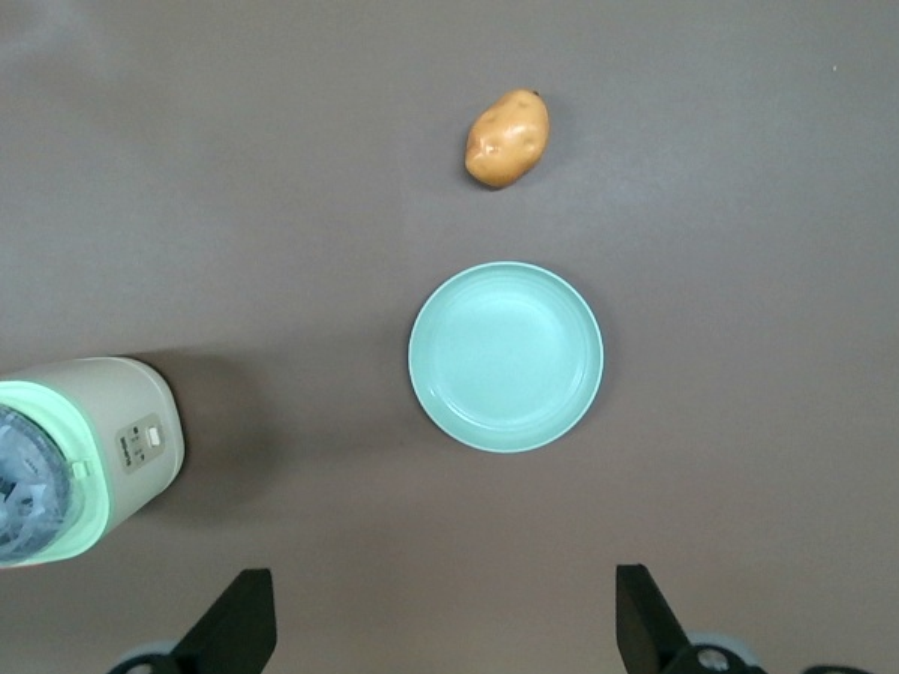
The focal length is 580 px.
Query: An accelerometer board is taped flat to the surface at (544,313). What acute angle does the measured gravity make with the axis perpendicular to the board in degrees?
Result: 6
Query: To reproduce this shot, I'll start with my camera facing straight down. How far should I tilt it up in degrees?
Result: 10
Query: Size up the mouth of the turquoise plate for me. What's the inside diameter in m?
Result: 0.18
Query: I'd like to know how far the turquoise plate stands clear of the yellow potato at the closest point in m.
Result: 0.07
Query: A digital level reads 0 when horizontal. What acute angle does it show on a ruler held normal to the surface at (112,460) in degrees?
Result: 5
